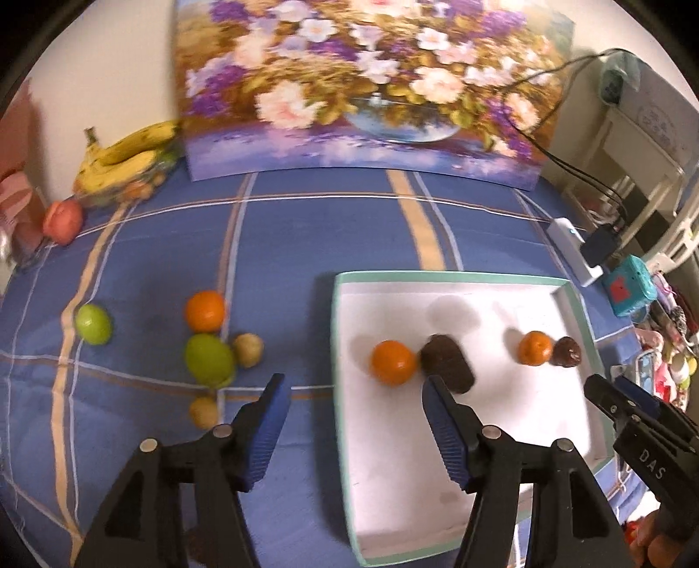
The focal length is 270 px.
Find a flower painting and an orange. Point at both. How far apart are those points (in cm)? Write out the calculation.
Flower painting: pixel (282, 83), depth ≈ 24.0 cm
Orange: pixel (394, 363), depth ≈ 18.7 cm
Offset across the image ≈ 34.0 cm
Depth offset = 24.0 - 18.7 = 5.3 cm
Distance = √(offset across the image² + depth offset²) = √(34.0² + 5.3²) = 34.4 cm
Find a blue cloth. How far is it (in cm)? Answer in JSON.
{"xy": [270, 239], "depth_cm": 26.7}
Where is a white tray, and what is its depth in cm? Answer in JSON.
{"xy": [404, 507], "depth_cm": 16.1}
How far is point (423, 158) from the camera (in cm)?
34.6
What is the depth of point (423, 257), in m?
0.270
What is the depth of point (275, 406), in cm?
9.2
